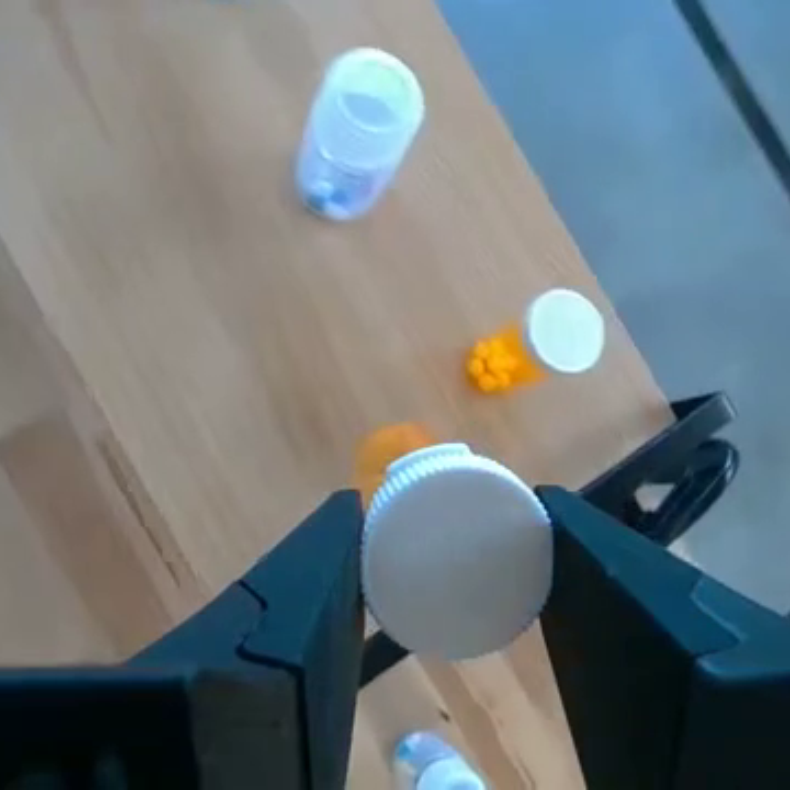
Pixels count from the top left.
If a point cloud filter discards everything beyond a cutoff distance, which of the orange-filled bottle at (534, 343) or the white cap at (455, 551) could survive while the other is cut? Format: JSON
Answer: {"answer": "the white cap"}
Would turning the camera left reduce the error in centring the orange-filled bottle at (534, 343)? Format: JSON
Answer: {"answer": "no"}
